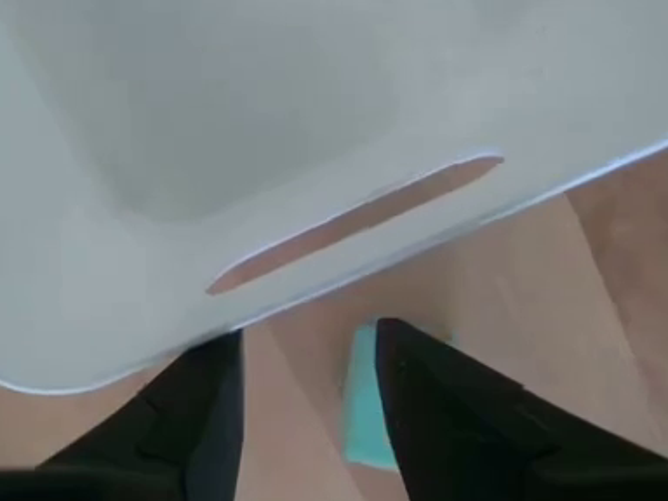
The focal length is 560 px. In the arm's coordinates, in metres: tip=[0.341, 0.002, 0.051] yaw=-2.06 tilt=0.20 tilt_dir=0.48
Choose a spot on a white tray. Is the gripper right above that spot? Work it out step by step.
White tray: at (174, 94)
Spot straight below the gripper: (325, 264)
Offset right in the picture ≈ -0.042 m
Offset up in the picture ≈ 0.049 m
Picture right, in the arm's axes = (cos(yaw), sin(yaw)) = (cos(-2.06), sin(-2.06)) = (-0.470, -0.883)
Picture up, in the arm's axes = (-sin(yaw), cos(yaw)) = (0.883, -0.470)
Move = offset right × picture right + offset up × picture up = -0.042 × (-0.470, -0.883) + 0.049 × (0.883, -0.470) = (0.063, 0.014) m
Target = tip + move = (0.341, 0.002) + (0.063, 0.014) = (0.404, 0.016) m
Length of the move = √(0.063² + 0.014²) = 0.065 m
Lined up (within 0.02 m)? 0.065 ≥ 0.02, so no
